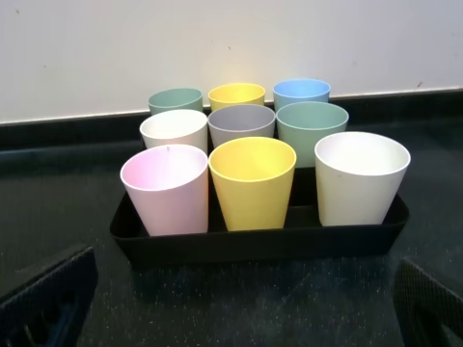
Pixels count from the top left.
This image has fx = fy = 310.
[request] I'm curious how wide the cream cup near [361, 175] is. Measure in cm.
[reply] 7 cm
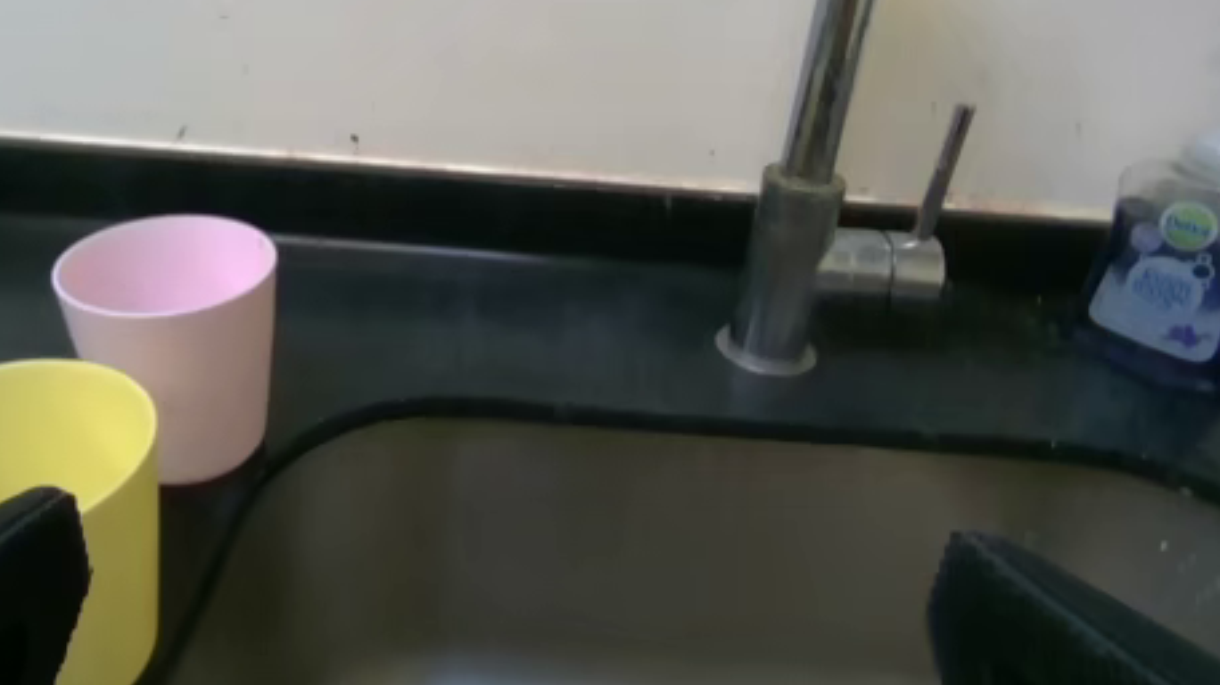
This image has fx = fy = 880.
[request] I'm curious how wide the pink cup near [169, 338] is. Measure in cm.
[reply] 7 cm
